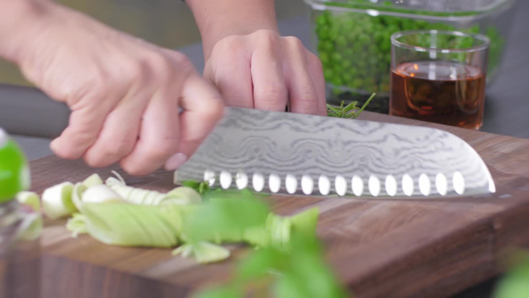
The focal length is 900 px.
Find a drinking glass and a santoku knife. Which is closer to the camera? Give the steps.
Drinking glass: at (439, 77), depth ≈ 64.5 cm
Santoku knife: at (336, 157), depth ≈ 53.0 cm
Comparison: 53.0 < 64.5
Closer: santoku knife
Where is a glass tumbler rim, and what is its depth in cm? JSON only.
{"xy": [443, 32], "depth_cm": 69.0}
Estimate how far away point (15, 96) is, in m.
0.523
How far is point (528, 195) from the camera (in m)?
0.516
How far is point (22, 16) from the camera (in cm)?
46.8
